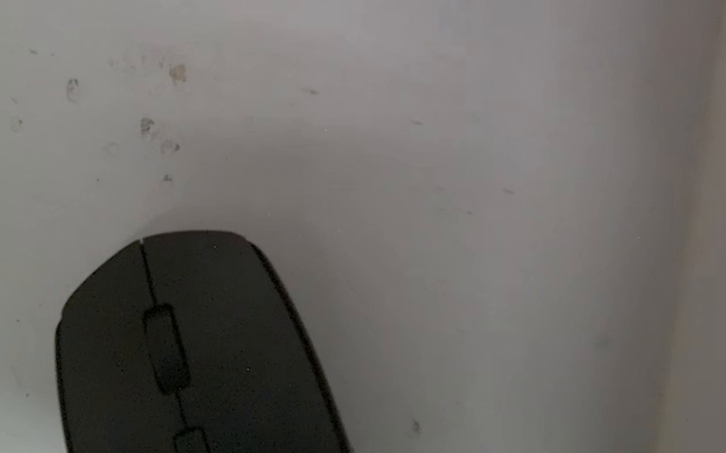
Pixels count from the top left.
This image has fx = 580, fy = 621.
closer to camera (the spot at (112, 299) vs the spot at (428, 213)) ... The spot at (112, 299)
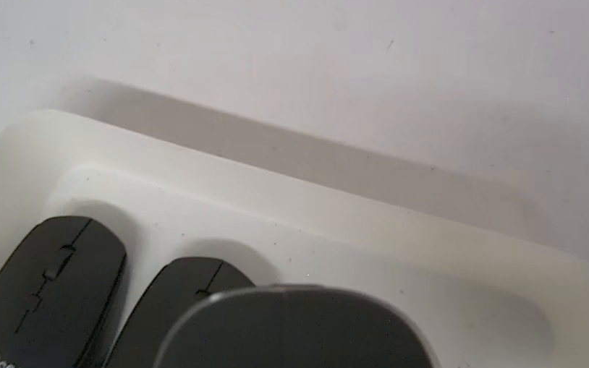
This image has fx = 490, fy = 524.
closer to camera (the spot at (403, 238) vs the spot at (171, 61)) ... The spot at (403, 238)
